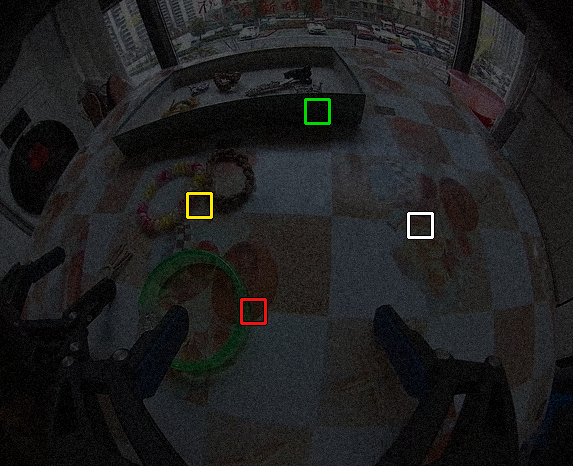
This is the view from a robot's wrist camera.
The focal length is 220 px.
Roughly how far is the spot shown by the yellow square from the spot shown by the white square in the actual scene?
164 millimeters.
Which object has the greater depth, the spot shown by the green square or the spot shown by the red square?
The spot shown by the green square.
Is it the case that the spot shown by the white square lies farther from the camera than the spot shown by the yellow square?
No.
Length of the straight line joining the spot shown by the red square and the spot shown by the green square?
179 millimeters.
